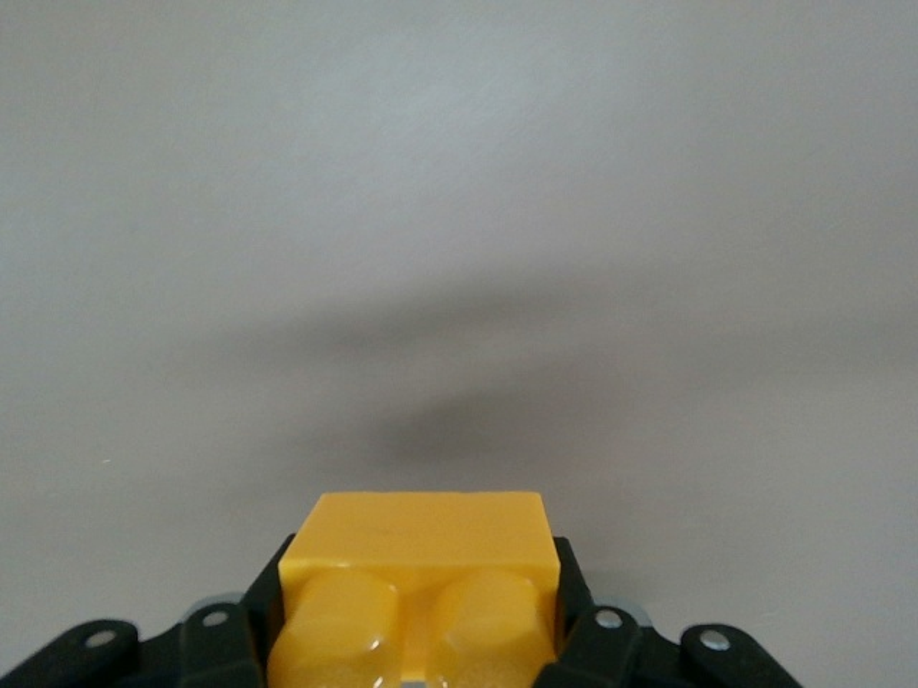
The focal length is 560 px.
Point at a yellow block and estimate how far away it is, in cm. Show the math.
Location: (412, 586)
Endpoints: (283, 590), (555, 590)
Apparent span = 555 - 283 = 272 px
True span ≈ 6.3 cm
Distance = focal length · true span / apparent span = 560 · 6.3 / 272 = 13.0 cm
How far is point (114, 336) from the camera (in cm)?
32.1
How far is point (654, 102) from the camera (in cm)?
30.7
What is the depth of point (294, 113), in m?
0.30
